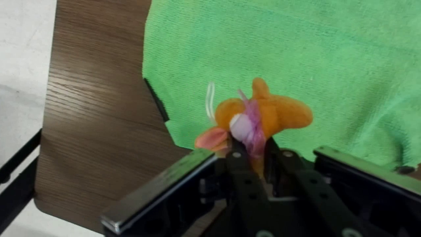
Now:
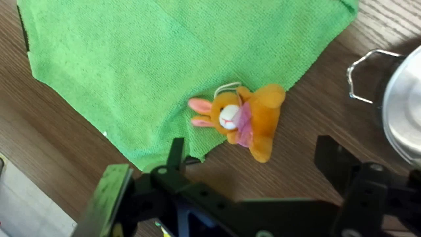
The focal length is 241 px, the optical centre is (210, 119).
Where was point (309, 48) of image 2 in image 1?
out of view
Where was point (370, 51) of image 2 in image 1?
out of view
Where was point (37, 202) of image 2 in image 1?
out of view
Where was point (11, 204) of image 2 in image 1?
out of view
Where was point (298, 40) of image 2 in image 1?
out of view
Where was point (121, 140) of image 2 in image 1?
hidden
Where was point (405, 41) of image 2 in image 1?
out of view
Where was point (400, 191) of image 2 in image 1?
on the gripper
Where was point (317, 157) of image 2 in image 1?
on the gripper
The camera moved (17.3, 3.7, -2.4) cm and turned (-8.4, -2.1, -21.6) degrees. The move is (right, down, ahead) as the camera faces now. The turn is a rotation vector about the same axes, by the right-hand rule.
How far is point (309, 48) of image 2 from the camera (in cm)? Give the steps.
In image 1: out of view, so can't triangulate
Estimated depth: about 19.6 cm
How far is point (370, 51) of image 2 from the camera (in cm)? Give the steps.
In image 1: out of view, so can't triangulate
Estimated depth: about 18.6 cm
